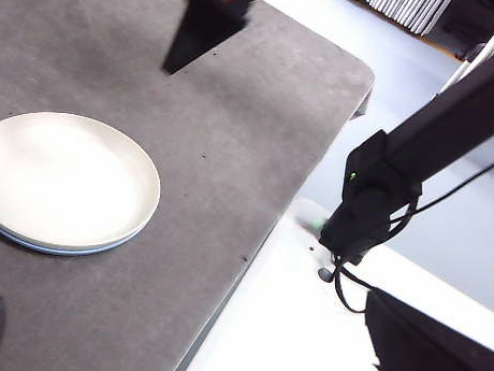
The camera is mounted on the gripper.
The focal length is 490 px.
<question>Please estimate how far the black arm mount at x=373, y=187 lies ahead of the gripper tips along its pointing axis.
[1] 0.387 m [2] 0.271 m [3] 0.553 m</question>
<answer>[1] 0.387 m</answer>
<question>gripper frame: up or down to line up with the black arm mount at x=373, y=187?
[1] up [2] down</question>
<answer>[2] down</answer>
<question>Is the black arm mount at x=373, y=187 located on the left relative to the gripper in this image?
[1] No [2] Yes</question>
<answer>[1] No</answer>
